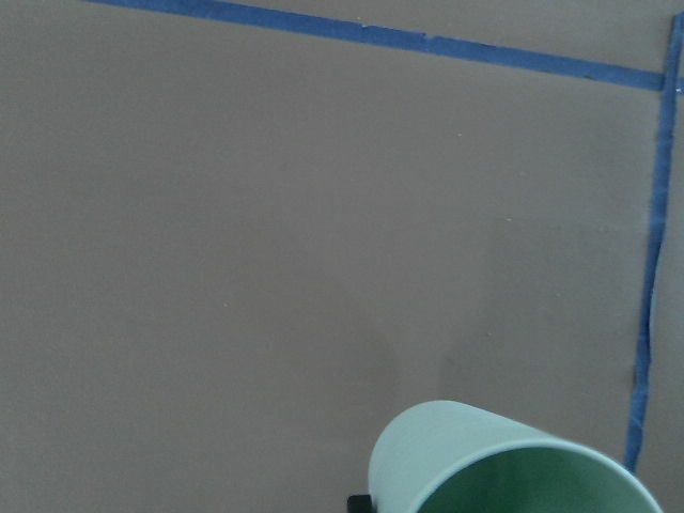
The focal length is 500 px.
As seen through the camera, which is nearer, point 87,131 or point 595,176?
point 87,131

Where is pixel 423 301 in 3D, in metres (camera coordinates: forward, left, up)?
(0.250, -0.041, -0.022)

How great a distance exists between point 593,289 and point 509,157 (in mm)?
82

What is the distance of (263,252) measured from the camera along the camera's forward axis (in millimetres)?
242

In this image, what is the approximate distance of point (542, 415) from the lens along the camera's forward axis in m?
0.255

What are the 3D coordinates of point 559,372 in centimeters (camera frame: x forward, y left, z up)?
(25.6, -11.2, -5.9)

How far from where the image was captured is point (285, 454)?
0.241 metres

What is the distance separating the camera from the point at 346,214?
0.809ft

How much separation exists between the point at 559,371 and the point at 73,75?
28.1 cm

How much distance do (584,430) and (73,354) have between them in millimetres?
257

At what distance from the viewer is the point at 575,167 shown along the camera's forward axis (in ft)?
0.849

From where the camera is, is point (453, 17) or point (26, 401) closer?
point (26, 401)

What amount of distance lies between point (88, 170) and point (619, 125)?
27.0 centimetres

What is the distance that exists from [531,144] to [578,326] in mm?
97

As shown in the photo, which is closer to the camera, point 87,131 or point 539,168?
point 87,131

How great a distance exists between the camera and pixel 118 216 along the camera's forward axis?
0.774ft

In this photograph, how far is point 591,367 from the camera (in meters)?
0.258

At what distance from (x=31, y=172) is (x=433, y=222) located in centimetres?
19.4

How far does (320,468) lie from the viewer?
0.796 feet

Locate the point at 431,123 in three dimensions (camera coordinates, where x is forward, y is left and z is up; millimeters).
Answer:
(251, -45, 69)

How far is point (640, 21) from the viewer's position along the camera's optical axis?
26.4 centimetres
